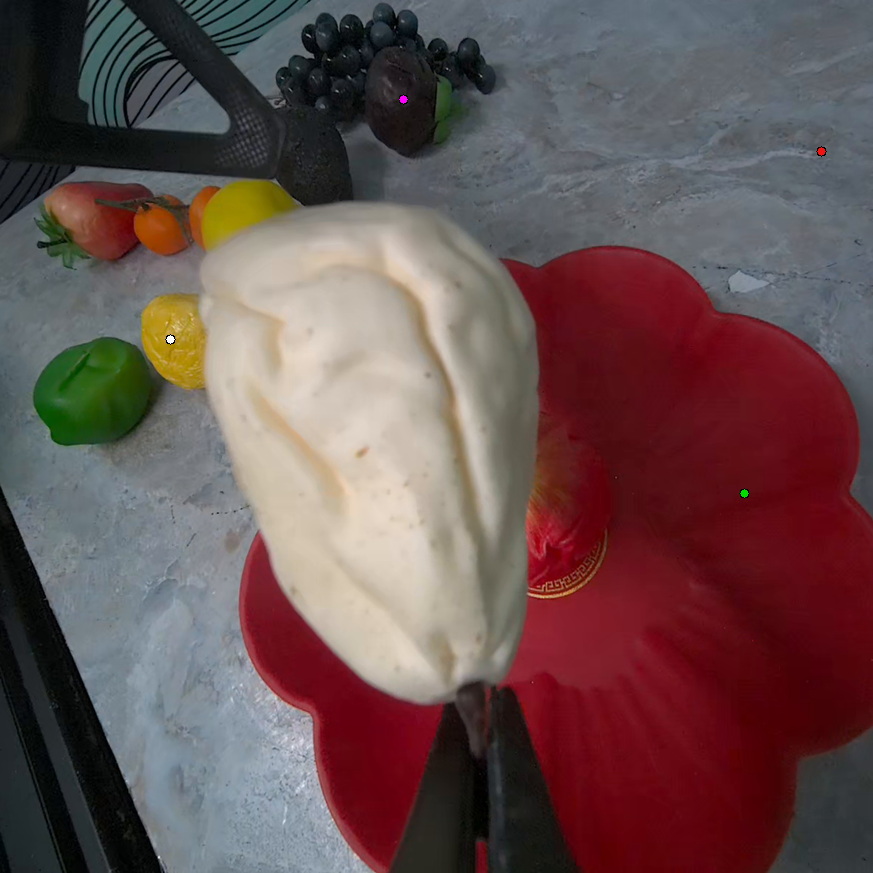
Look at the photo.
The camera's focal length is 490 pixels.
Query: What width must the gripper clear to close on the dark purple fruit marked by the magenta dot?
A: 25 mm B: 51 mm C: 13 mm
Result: B
